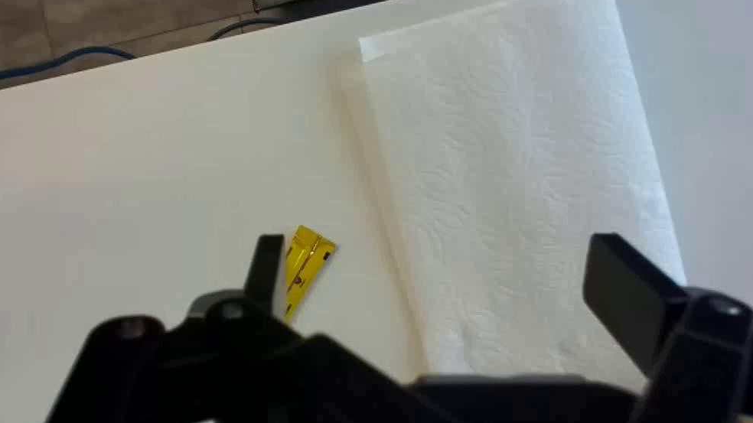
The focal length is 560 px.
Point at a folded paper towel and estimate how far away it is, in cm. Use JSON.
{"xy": [513, 175], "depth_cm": 36.3}
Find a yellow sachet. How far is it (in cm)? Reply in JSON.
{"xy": [308, 266], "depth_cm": 39.9}
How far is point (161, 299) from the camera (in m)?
0.423
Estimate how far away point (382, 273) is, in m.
0.399
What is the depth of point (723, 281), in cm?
36.8
